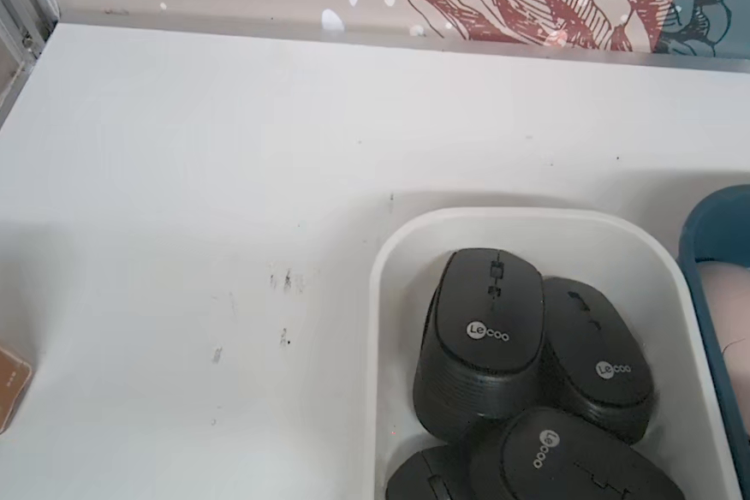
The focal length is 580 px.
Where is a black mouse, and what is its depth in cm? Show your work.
Position in the image: (485, 321)
Endpoints: (475, 429), (483, 249)
Span in the image = √((483 − 475)² + (429 − 249)²) = 180 px
Physical span ≈ 9.2 cm
Depth = focal length × physical span / span in the image = 580 × 9.2 / 180 = 29.6 cm
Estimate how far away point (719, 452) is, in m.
0.252
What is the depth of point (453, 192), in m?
0.406
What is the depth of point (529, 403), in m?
0.283
